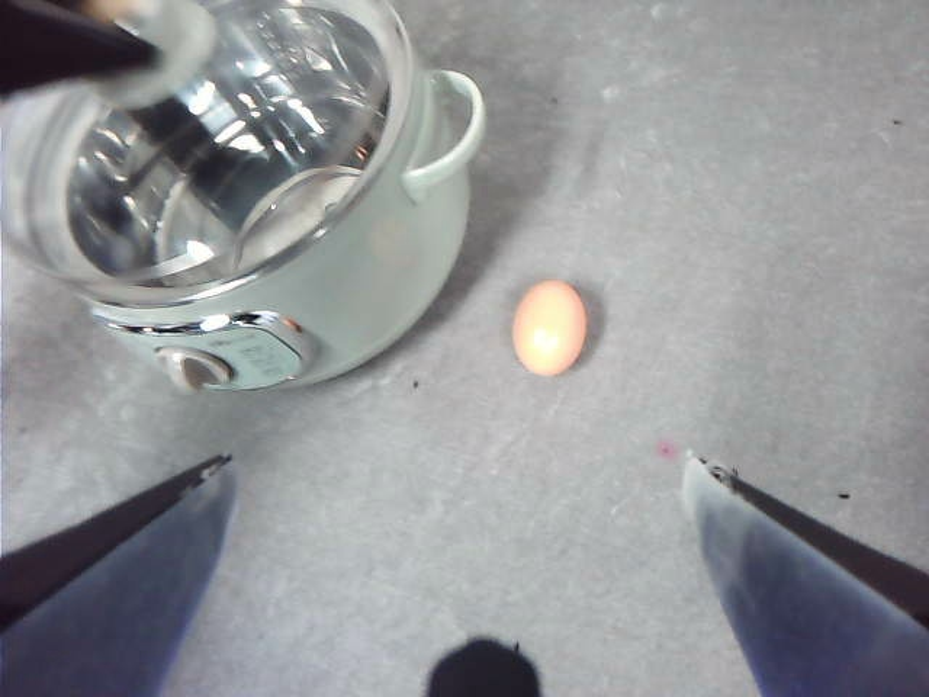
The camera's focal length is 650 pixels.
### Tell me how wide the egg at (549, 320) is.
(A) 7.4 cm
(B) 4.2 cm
B

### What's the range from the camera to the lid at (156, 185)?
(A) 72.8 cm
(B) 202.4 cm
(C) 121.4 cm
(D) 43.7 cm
D

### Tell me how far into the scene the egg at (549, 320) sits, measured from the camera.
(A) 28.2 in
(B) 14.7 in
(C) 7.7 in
B

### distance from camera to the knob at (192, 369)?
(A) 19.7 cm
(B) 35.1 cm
B

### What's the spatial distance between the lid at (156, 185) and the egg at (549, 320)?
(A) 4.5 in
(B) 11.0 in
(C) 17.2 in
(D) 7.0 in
B

